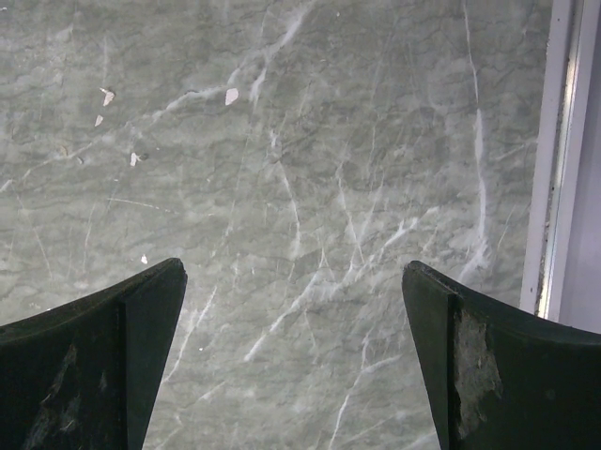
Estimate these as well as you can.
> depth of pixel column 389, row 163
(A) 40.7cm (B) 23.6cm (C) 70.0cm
(B) 23.6cm
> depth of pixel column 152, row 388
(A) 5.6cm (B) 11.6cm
(B) 11.6cm
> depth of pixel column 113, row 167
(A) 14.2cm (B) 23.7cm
(B) 23.7cm
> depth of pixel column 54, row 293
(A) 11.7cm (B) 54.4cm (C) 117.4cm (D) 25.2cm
(D) 25.2cm
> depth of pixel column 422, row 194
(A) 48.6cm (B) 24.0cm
(B) 24.0cm
